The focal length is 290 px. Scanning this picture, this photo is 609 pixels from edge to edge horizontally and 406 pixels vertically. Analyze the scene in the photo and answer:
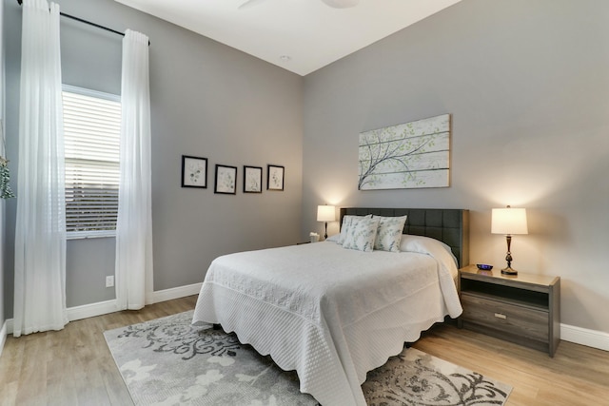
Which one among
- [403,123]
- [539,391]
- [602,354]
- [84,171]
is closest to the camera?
[539,391]

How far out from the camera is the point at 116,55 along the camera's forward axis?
3184 mm

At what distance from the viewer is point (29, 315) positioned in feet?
8.48

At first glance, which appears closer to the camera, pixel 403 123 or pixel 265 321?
pixel 265 321

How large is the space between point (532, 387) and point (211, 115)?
165 inches

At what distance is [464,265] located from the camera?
118 inches

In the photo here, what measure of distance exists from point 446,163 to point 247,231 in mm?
2821

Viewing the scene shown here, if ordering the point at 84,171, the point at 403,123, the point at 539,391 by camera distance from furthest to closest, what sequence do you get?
the point at 403,123 → the point at 84,171 → the point at 539,391

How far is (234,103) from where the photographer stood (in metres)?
4.20

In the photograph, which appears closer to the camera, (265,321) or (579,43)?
(265,321)

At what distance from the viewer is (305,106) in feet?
16.6

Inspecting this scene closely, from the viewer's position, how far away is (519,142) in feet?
9.24

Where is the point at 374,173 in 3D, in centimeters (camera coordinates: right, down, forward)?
(95, -40, 398)

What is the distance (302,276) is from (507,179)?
7.61 feet

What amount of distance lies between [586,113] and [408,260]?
1946 millimetres

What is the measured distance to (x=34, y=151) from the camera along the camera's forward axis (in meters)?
2.61

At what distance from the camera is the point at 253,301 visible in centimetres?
213

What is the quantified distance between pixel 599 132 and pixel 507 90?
83 cm

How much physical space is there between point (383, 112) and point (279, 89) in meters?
1.80

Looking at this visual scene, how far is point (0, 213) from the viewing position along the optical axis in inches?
94.8

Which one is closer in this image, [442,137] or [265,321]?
[265,321]

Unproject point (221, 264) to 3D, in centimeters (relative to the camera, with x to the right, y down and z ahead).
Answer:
(-72, 54, 253)

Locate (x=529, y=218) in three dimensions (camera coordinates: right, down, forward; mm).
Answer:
(2129, 144, 2760)
